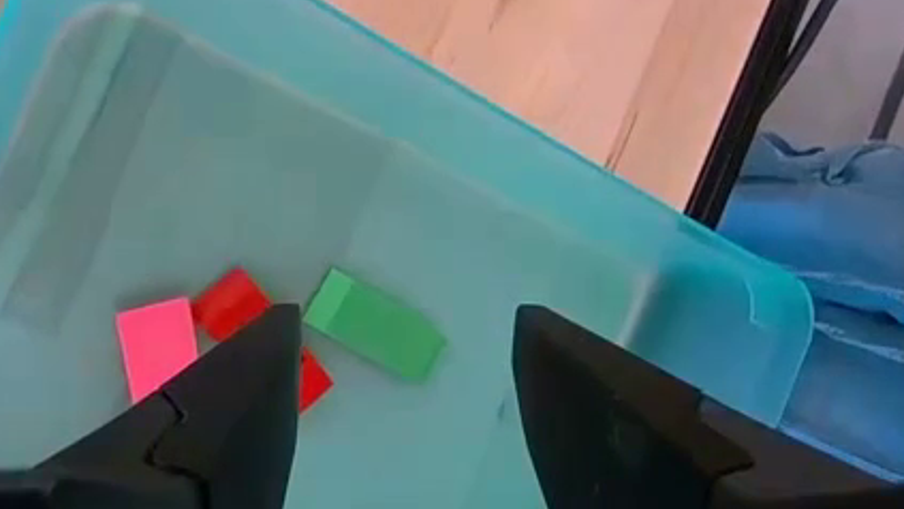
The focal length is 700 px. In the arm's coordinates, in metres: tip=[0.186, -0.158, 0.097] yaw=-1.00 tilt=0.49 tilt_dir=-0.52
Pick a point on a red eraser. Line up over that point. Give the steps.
Red eraser: pixel (229, 306)
Going straight down, the gripper lands at: (228, 237)
Gap right in the picture ≈ -0.001 m
Gap up in the picture ≈ -0.021 m
Picture right, in the arm's axes = (cos(yaw), sin(yaw)) = (cos(-1.00), sin(-1.00)) = (0.540, -0.841)
Picture up, in the arm's axes = (-sin(yaw), cos(yaw)) = (0.841, 0.540)
Move = gap right · picture right + gap up · picture up = -0.001 · (0.540, -0.841) + (-0.021) · (0.841, 0.540) = (-0.018, -0.010) m
New position = tip + move = (0.186, -0.158) + (-0.018, -0.010) = (0.168, -0.168) m
Distance to move = √((-0.018)² + (-0.010)²) = 0.021 m
Lined up already (within 0.02 m)? 0.021 ≥ 0.02, so no
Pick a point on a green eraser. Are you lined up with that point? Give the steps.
Green eraser: pixel (353, 313)
Going straight down, the gripper lands at: (228, 237)
Gap right in the picture ≈ 0.039 m
Gap up in the picture ≈ -0.028 m
Picture right, in the arm's axes = (cos(yaw), sin(yaw)) = (cos(-1.00), sin(-1.00)) = (0.540, -0.841)
Picture up, in the arm's axes = (-sin(yaw), cos(yaw)) = (0.841, 0.540)
Move = gap right · picture right + gap up · picture up = 0.039 · (0.540, -0.841) + (-0.028) · (0.841, 0.540) = (-0.002, -0.048) m
New position = tip + move = (0.186, -0.158) + (-0.002, -0.048) = (0.184, -0.206) m
Distance to move = √((-0.002)² + (-0.048)²) = 0.048 m
Lined up (within 0.02 m)? 0.048 ≥ 0.02, so no
